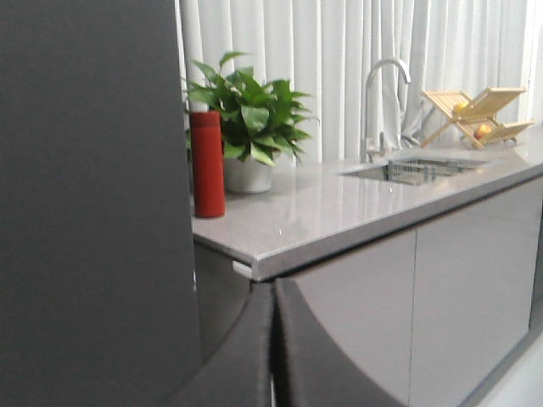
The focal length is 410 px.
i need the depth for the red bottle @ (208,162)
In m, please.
0.908 meters

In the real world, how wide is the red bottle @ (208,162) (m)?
0.068 meters

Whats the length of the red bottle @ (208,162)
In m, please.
0.236 meters

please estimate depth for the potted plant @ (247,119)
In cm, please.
104.1 centimeters

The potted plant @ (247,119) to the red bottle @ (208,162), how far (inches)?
7.7 inches

